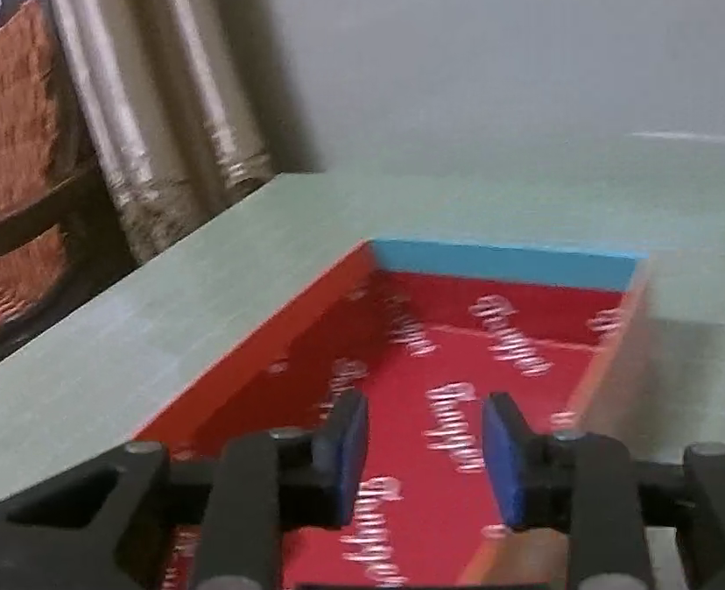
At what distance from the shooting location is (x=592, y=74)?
0.488 meters

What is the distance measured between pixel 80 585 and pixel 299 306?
283mm

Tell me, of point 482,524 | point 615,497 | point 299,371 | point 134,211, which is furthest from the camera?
point 134,211

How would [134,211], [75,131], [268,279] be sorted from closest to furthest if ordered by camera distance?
[268,279]
[134,211]
[75,131]

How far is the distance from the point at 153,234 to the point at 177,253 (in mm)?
193

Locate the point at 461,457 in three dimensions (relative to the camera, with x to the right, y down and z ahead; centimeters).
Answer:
(4.4, 7.4, 28.7)

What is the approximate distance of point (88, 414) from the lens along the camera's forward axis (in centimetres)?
40.6

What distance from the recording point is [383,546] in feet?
0.836

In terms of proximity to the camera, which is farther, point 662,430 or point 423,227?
point 423,227

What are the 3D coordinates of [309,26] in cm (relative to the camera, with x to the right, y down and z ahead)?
(-6.3, -29.4, 67.4)

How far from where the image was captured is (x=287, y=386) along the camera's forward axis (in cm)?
33.5

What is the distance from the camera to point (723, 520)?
0.066m

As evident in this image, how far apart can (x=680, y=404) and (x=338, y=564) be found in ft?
0.551

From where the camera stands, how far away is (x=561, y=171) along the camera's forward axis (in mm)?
557

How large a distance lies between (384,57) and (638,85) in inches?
10.52

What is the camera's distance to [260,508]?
0.251 ft

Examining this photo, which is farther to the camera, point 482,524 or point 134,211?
point 134,211

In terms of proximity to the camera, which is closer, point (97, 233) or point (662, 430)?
point (662, 430)

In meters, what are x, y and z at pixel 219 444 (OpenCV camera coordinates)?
(-0.069, 0.072, 0.303)

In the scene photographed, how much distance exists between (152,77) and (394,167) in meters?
0.315

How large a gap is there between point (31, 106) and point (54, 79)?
102mm

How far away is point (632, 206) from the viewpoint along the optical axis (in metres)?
0.444

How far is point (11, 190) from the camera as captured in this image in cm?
104.6
